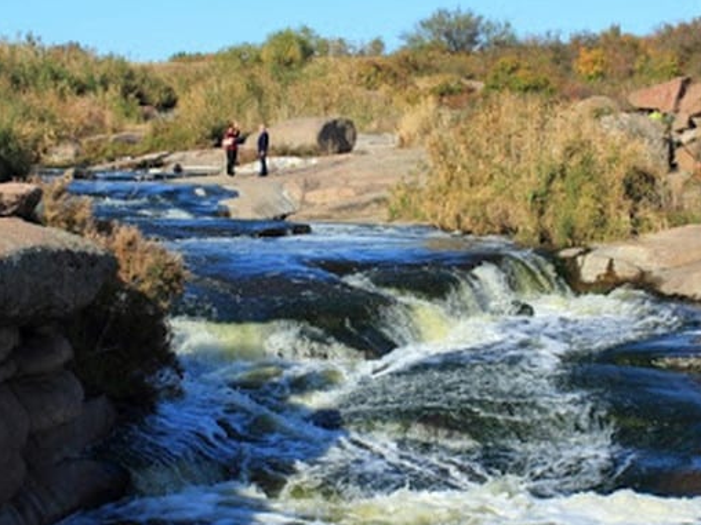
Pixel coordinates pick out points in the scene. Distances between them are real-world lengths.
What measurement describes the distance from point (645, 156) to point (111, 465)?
48.8 ft

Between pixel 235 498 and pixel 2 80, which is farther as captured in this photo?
pixel 2 80

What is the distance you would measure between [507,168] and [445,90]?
60.1 feet

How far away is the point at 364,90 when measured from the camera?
39.4m

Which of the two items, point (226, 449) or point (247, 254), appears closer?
point (226, 449)

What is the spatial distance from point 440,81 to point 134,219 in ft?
69.3

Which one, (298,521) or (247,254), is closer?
(298,521)

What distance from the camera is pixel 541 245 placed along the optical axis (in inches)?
788

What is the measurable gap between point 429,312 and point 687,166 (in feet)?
43.6

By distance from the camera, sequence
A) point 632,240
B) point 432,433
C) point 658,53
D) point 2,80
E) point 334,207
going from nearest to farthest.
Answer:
point 432,433
point 632,240
point 334,207
point 2,80
point 658,53

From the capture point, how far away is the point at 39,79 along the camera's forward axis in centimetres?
3707

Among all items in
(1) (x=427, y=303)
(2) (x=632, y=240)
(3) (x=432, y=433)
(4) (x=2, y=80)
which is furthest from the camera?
(4) (x=2, y=80)

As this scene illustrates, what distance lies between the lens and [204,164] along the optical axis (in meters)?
30.5

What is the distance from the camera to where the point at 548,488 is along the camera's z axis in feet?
32.3

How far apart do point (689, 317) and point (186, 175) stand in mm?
15582

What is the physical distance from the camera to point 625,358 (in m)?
13.1

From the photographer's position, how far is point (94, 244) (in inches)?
375

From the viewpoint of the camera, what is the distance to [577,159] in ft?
68.4

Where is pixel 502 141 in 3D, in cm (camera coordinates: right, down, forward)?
(249, -198, 2234)

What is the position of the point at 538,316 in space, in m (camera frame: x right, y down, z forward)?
(2.22, 0.64, 16.12)

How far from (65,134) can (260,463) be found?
24537mm

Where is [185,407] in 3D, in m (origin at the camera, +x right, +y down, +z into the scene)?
(-1.33, 1.17, 11.02)

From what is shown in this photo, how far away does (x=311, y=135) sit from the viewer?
99.6 ft
